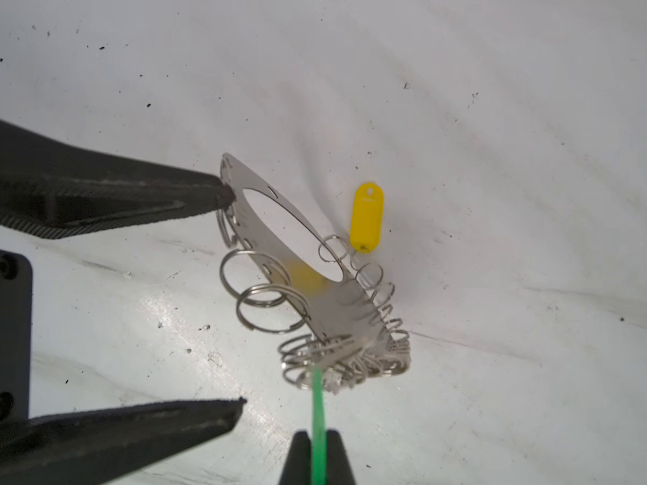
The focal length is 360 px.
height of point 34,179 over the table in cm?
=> Its height is 20.3 centimeters.
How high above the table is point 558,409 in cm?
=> Its height is 0.0 centimeters.
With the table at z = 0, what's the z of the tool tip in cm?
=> The tips are 18.5 centimeters up.
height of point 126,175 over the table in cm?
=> It's 19.5 centimeters up.
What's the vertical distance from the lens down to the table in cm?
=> The camera is at 27.7 centimeters.
